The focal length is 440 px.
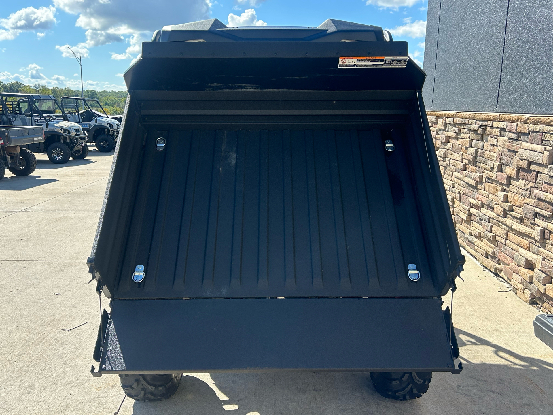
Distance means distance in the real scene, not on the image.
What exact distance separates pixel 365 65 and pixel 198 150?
133cm

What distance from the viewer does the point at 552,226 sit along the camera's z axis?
417cm

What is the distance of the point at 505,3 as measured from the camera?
518 centimetres

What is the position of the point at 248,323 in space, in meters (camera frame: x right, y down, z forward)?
(-0.16, 0.67, 2.54)

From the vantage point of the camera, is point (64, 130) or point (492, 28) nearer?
point (492, 28)

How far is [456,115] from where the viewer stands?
624 cm

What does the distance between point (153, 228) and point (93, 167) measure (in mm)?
13455

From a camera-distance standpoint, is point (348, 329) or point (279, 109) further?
point (279, 109)

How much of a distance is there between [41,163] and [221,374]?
15574mm

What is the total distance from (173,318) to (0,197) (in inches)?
376

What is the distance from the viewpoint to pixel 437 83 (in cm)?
722

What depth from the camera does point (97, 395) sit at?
315 centimetres

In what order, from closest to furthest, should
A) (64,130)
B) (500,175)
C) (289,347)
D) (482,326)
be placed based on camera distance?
(289,347)
(482,326)
(500,175)
(64,130)

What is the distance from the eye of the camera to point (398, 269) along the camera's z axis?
8.97 feet

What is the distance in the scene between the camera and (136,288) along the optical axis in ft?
8.79

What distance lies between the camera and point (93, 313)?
14.5 ft

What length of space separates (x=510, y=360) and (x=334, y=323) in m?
1.95

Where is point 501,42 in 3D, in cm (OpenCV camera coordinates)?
(271, -199, 529)

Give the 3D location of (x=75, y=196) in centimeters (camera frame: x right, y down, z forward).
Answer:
(-465, -24, 1014)

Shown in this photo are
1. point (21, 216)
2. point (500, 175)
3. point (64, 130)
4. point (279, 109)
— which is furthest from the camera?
point (64, 130)

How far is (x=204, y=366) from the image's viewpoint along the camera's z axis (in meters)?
2.38

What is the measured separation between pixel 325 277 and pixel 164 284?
0.99 meters
